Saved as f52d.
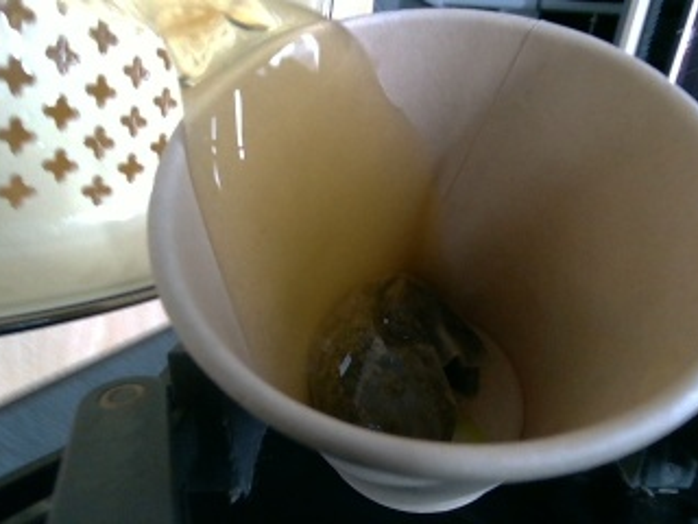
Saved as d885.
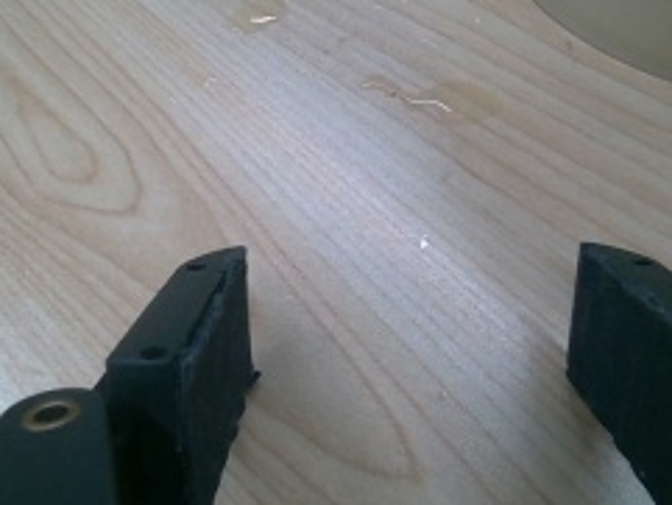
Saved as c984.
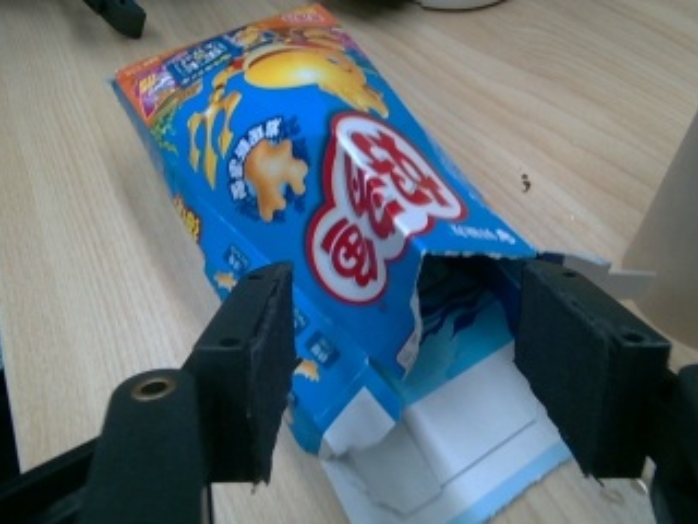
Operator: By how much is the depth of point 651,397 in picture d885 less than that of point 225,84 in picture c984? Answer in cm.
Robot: 8.1
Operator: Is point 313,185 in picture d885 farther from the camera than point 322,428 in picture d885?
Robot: Yes
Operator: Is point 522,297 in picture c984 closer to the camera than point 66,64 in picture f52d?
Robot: Yes
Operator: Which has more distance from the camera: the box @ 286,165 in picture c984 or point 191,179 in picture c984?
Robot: point 191,179 in picture c984
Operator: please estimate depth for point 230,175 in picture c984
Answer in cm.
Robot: 13.8
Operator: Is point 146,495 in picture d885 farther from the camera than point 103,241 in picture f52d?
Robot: No
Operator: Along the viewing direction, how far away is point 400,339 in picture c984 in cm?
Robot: 11.7
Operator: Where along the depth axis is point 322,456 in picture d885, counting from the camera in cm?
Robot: 10.0
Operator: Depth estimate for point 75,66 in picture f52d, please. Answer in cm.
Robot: 11.8
